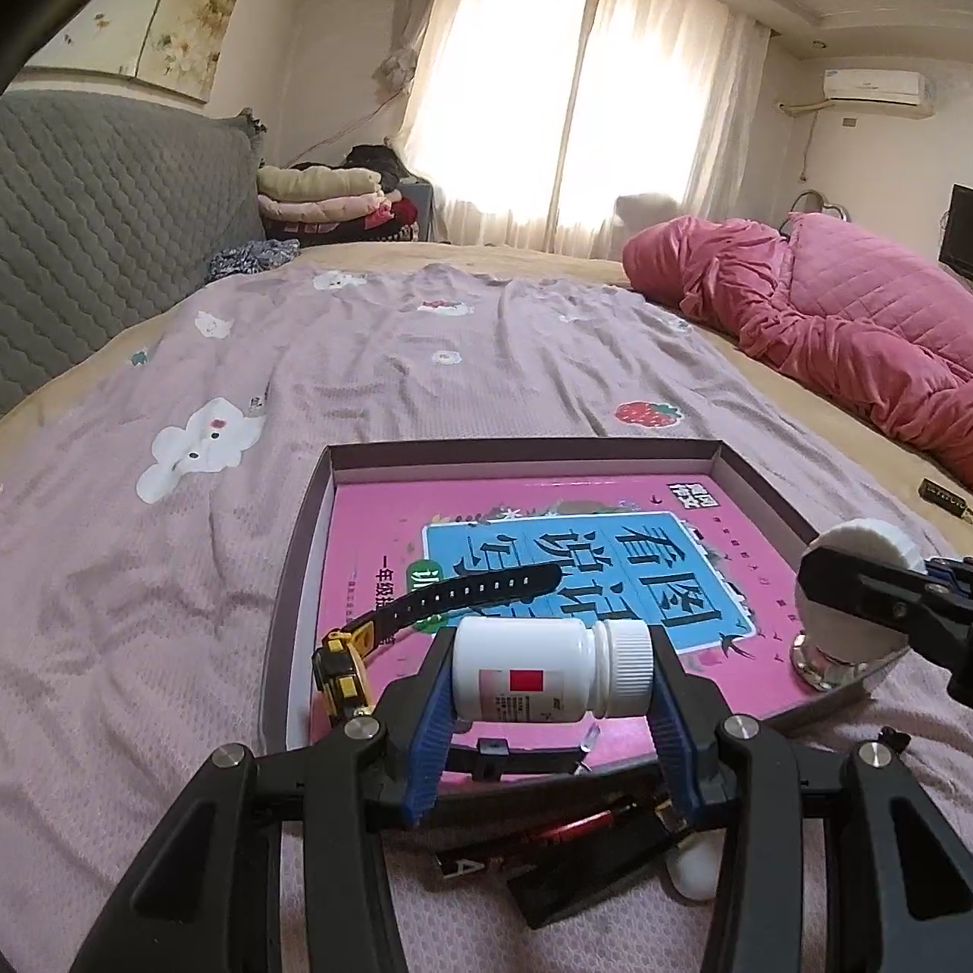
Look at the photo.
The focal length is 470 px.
the white pill bottle seen at [518, 670] measured length: 0.046 m.
the white pill bottle seen at [518, 670] vs the pink quilt seen at [914, 358] farther: The pink quilt.
d(the white pill bottle seen at [518, 670], the pink quilt seen at [914, 358]): 0.864 m.
